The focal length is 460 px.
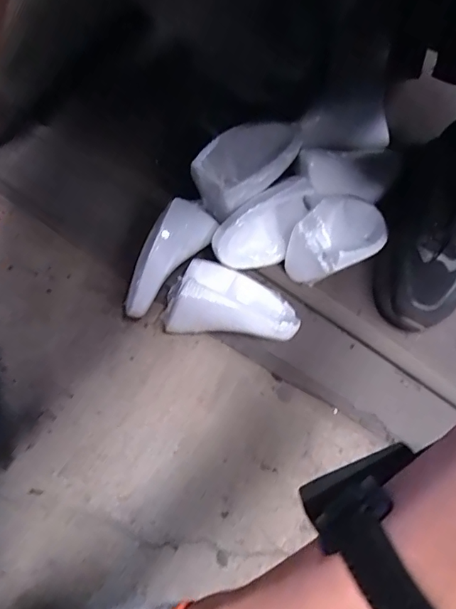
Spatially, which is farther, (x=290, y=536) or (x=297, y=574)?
(x=290, y=536)

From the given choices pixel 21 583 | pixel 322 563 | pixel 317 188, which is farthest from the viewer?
pixel 317 188

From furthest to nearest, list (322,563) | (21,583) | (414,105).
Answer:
(414,105) → (21,583) → (322,563)

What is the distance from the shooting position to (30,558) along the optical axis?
474 mm

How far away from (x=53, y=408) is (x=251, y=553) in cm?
26.9

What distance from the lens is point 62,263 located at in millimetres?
595

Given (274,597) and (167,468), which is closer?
(274,597)

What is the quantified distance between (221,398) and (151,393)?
82mm

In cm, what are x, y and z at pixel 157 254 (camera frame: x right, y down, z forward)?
(-7.9, -5.6, 51.6)

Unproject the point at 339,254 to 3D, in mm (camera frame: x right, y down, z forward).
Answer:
(127, -57, 528)

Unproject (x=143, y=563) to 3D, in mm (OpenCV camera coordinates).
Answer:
(-87, 264, 474)

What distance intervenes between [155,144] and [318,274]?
0.983ft

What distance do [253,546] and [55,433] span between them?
24.9cm

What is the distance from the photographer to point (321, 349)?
1.865 feet

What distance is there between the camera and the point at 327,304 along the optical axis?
1.929ft

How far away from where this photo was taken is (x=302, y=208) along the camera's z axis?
0.597 m

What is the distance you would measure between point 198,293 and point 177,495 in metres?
0.219

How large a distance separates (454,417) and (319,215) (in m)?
0.275

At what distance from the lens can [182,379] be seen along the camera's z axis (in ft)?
1.791

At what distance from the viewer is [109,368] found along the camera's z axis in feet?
1.797

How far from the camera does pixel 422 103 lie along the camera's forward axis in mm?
666

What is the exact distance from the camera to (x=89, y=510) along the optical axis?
1.620 ft

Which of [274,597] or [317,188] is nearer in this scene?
[274,597]
